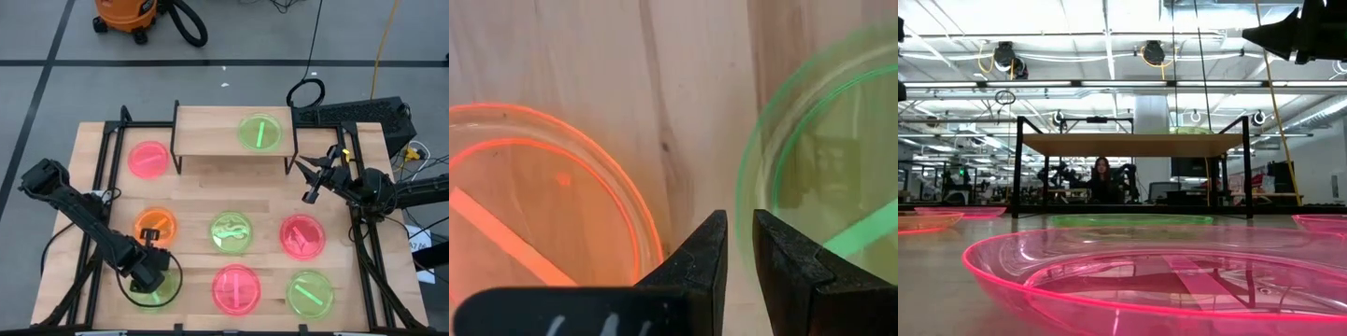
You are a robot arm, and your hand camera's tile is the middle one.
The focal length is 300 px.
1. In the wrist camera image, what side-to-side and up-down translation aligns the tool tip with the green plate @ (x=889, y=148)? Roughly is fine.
7 cm right and 2 cm up in the gripper's own frame.
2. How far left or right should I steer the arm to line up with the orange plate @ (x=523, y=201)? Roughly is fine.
Estimate: 11 cm left.
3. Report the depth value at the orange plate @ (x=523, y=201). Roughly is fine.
It's about 16 cm away.
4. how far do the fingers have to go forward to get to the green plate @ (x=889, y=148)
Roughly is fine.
The green plate @ (x=889, y=148): 4 cm.
